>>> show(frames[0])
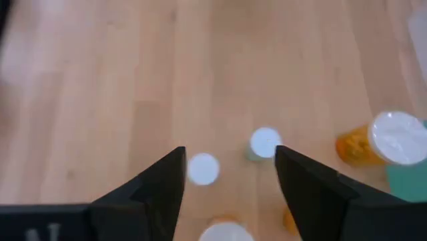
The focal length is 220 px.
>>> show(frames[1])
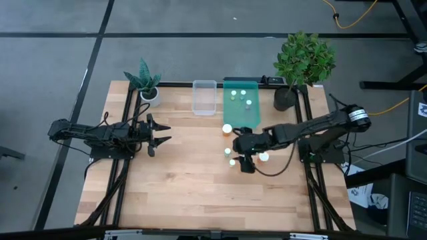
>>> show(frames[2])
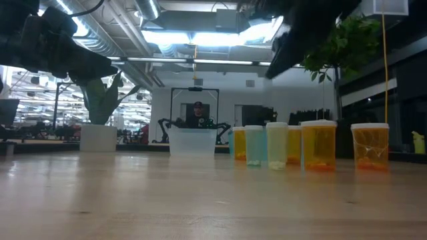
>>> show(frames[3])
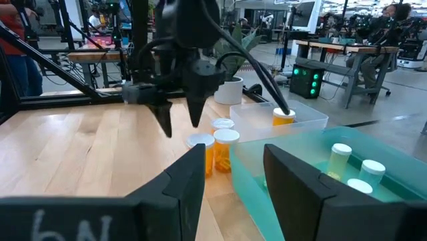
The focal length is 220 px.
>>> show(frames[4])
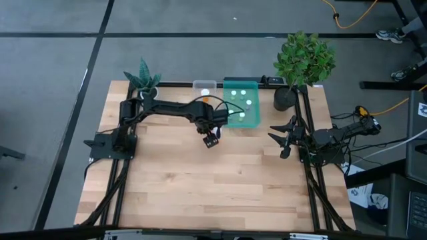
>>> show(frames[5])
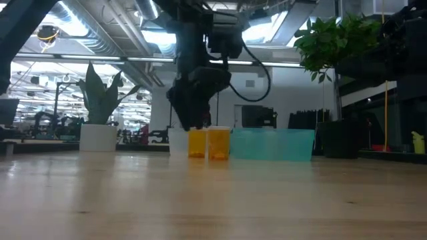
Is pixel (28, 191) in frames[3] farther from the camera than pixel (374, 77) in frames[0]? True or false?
true
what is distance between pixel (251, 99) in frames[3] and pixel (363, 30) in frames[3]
350.3 centimeters
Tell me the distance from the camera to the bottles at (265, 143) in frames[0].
18.7 centimeters
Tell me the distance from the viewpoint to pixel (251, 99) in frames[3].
76.3 centimeters
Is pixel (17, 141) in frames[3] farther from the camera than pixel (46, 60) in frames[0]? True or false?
true
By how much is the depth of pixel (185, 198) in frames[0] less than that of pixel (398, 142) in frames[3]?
197.0 centimeters
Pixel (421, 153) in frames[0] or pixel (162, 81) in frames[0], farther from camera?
pixel (162, 81) in frames[0]
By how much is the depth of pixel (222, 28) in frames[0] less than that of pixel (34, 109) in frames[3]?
34.9 centimeters
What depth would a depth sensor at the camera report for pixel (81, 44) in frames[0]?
29.0 centimeters
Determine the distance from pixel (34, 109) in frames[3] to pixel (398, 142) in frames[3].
292.7 centimeters
